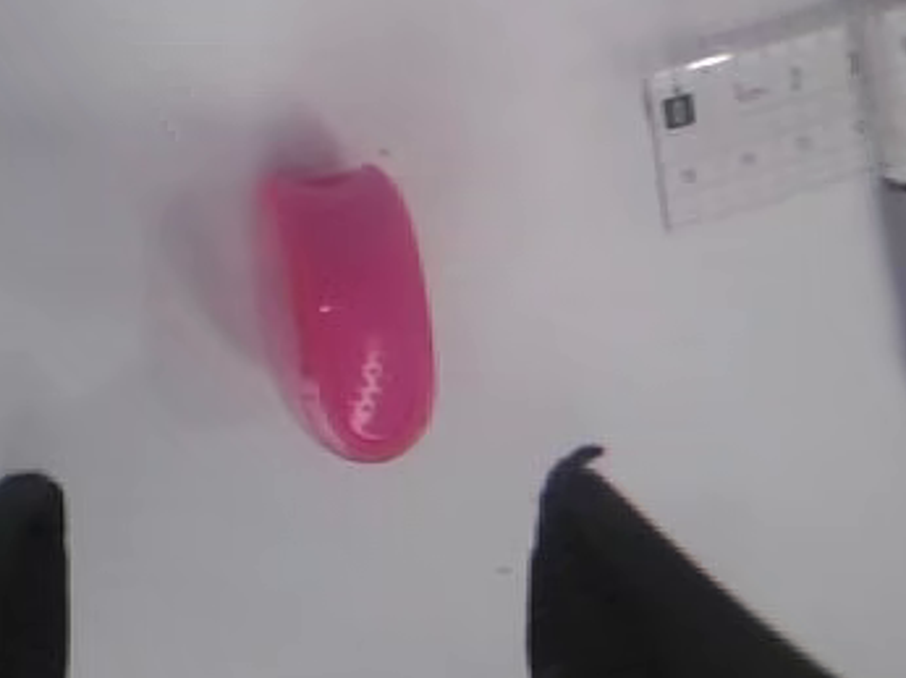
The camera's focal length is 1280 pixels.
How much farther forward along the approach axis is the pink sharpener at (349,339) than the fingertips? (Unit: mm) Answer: 50 millimeters ahead.
